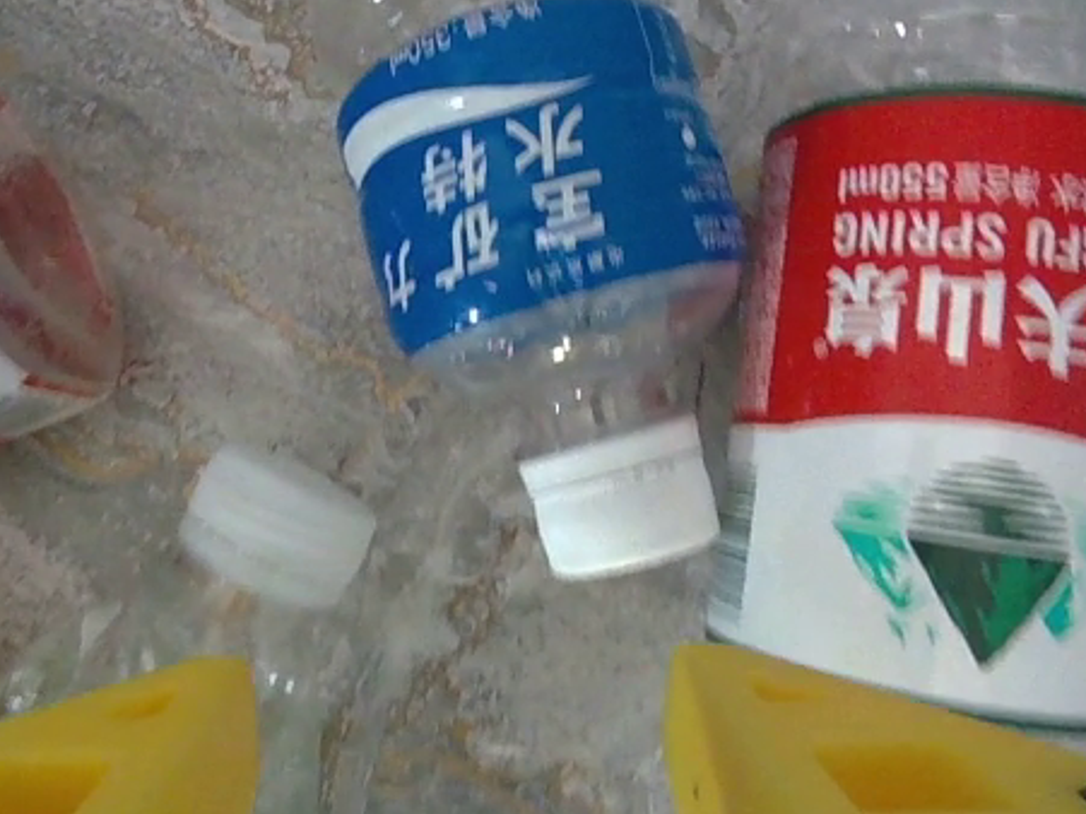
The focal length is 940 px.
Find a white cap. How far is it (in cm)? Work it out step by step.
Location: (622, 504)
Edges: (539, 527), (708, 480)
Apparent span = √((708 − 539)² + (527 − 480)²) = 175 px
True span ≈ 2.9 cm
Depth = focal length × true span ÷ apparent span = 940 × 2.9 ÷ 175 = 15.6 cm
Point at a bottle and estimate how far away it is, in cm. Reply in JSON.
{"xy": [552, 227], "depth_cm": 13.7}
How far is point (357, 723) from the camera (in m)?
0.191
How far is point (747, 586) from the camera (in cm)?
14.9
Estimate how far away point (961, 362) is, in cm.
13.4
